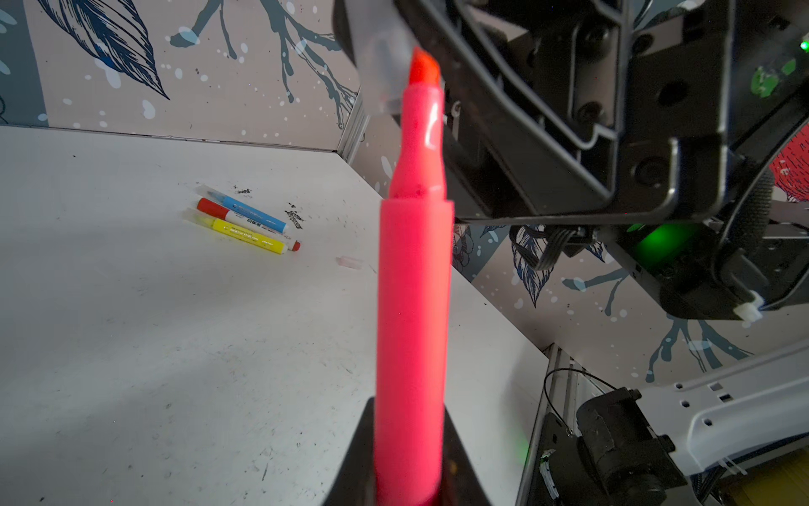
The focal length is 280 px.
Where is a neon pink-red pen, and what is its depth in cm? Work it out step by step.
Pixel: (397, 443)
Opposite edges: (379, 276), (450, 278)
Span in pixels = sqrt((450 - 379)^2 + (278 - 276)^2) = 71 px
Actual span ≈ 1.4 cm
Distance from the camera = focal length * actual span / span in pixels = 280 * 1.4 / 71 = 5.5 cm
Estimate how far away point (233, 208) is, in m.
0.43
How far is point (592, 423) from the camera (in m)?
0.32
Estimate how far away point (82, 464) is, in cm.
19.3
